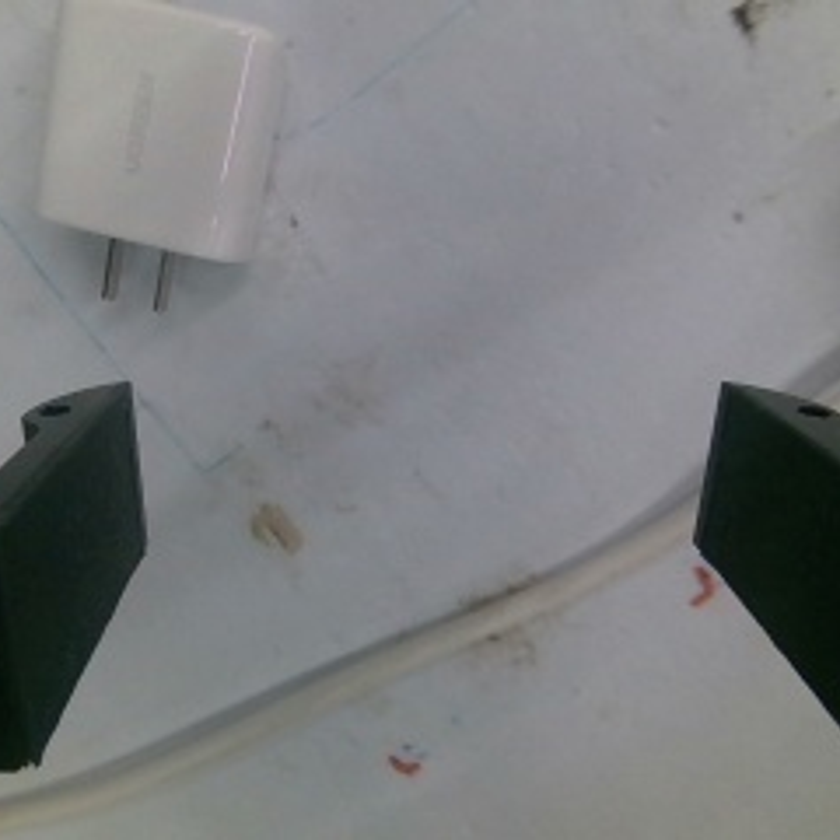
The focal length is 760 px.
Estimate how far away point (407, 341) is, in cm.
18.9
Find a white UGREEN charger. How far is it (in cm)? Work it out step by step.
Location: (169, 75)
Edges: (48, 142), (267, 169)
Apparent size = √((267 - 48)² + (169 - 142)²) = 221 px
Actual size ≈ 4.6 cm
Distance = focal length · actual size / apparent size = 760 · 4.6 / 221 = 15.8 cm
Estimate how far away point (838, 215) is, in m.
0.173
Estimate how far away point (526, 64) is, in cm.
17.4
